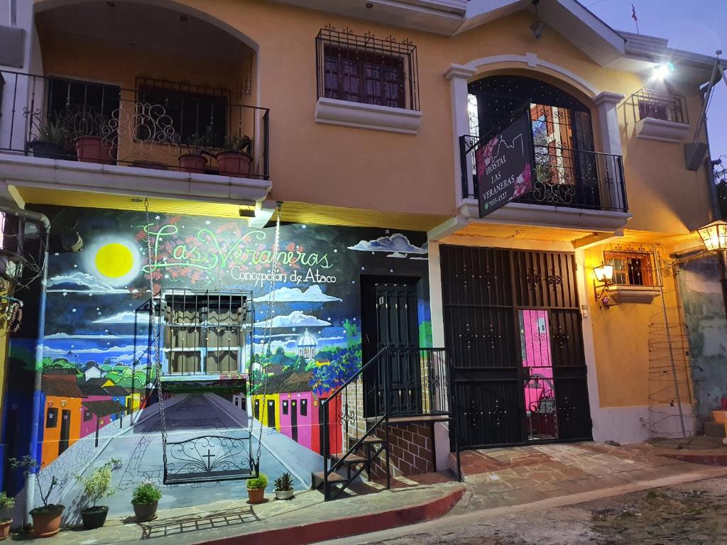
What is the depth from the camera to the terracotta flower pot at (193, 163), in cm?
804.7
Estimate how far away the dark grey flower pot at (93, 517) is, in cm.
703.1
